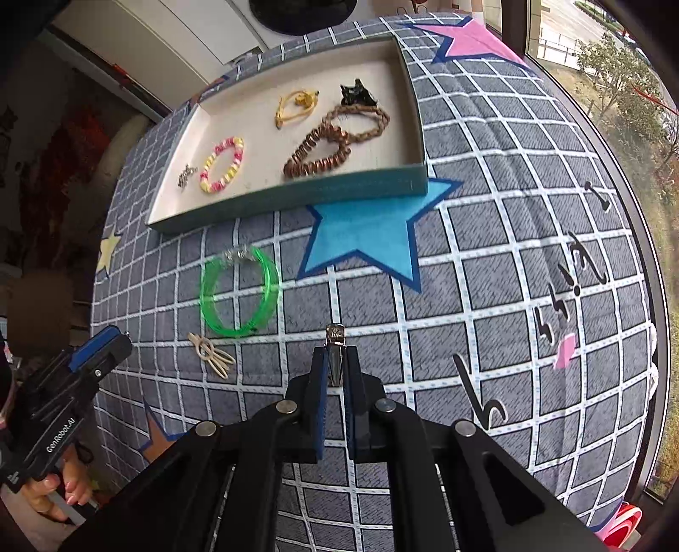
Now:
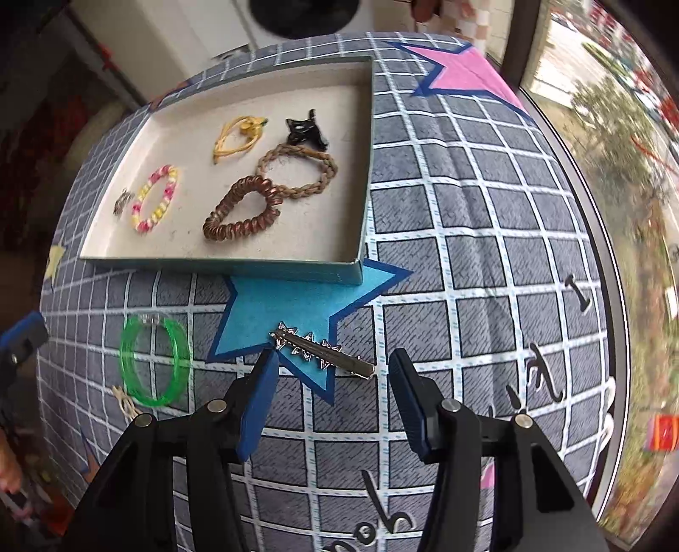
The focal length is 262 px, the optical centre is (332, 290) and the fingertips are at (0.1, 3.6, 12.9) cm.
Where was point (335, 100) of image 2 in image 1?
[369, 72]
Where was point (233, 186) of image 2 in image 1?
[308, 136]
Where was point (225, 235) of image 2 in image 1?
[306, 171]
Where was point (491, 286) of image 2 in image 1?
[526, 188]
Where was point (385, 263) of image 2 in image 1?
[442, 178]
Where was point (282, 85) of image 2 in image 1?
[320, 66]
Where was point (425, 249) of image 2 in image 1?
[470, 166]
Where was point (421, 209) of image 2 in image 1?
[460, 139]
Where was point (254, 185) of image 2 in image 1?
[327, 131]
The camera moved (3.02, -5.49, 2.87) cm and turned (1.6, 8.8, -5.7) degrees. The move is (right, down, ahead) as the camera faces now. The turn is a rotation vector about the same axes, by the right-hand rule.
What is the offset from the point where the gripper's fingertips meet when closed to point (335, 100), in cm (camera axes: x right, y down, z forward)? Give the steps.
Match in image 1: (369, 72)
Lens distortion: too large to triangulate
Depth: about 19.5 cm
Right of the camera: about 0.2 cm
Down from the camera: about -17.5 cm
Offset = (right, down, depth) - fingertips = (0.2, -17.5, 19.5) - (0.1, 3.6, 12.9) = (0.1, -21.1, 6.6) cm
Is that point where the fingertips would close? no
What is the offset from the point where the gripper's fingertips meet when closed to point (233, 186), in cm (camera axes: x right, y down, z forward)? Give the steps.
Match in image 1: (308, 136)
Lens distortion: too large to triangulate
Depth: about 15.9 cm
Right of the camera: about -6.8 cm
Down from the camera: about -7.0 cm
Offset = (right, down, depth) - fingertips = (-6.8, -7.0, 15.9) - (0.1, 3.6, 12.9) = (-6.9, -10.6, 3.0) cm
Is that point where the fingertips would close? no
